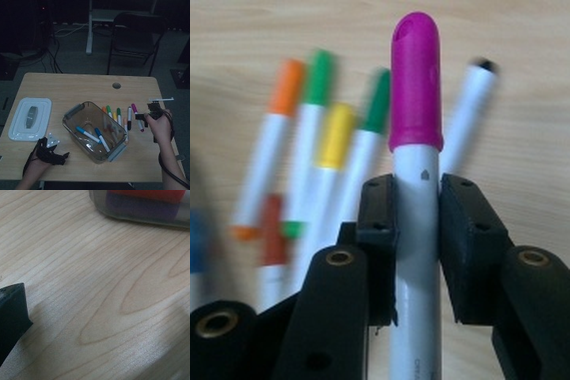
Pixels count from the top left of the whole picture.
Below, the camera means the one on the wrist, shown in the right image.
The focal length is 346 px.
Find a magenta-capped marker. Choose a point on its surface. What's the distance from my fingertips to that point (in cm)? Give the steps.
Where the fingertips would meet: at (410, 210), depth ≈ 11.2 cm
Magenta-capped marker: at (415, 119), depth ≈ 10.3 cm
Ahead = object depth - fingertip depth = 10.3 - 11.2 = -0.9 cm
Right of the fingertips ≈ 0.1 cm
Down from the fingertips ≈ -2.8 cm
Total distance = √(ahead² + right² + down²) = √((-0.9)² + 0.1² + (-2.8)²) = 2.9 cm
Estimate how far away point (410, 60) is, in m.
0.108
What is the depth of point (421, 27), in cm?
11.1
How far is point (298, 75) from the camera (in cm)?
25.2
